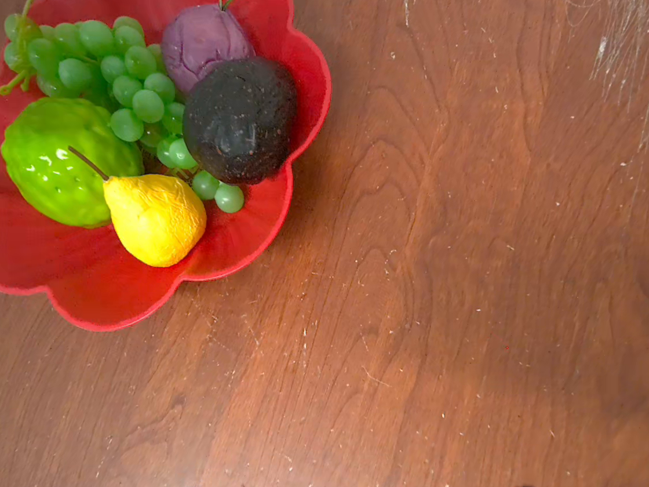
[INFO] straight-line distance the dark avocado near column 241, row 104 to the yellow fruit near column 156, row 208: 3.1 in
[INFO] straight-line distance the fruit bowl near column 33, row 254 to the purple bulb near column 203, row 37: 6.8 in
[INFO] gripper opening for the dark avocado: 2.3 in
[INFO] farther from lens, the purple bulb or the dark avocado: the purple bulb
